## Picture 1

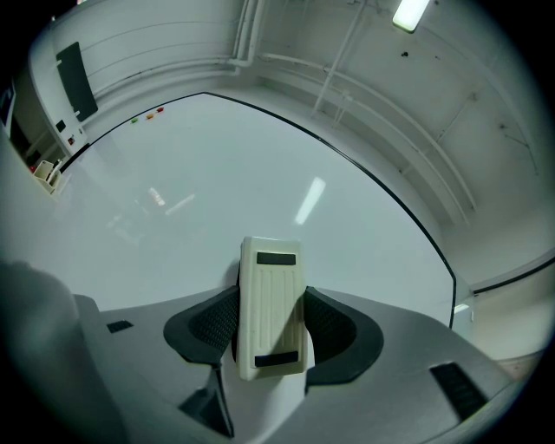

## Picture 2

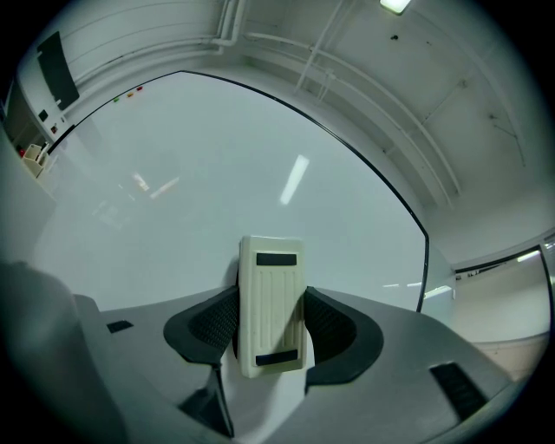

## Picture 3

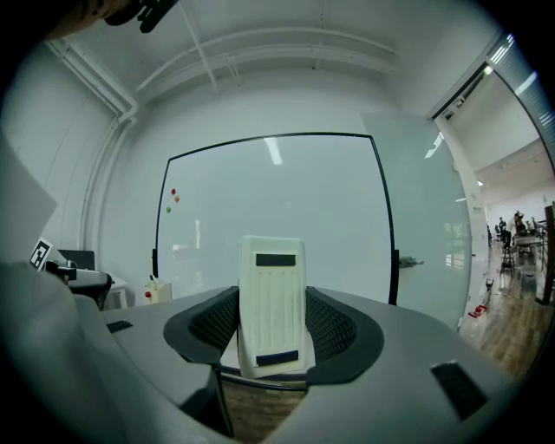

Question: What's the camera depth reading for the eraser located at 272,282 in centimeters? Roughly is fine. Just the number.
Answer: 9

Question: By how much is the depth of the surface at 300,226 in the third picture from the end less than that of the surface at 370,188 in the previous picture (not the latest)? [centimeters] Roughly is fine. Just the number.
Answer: 6

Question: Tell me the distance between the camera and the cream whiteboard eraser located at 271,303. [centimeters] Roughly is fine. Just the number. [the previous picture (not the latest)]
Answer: 8

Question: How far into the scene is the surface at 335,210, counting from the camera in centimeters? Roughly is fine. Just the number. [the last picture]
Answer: 50

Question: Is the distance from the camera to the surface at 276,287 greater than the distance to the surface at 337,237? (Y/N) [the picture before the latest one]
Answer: N

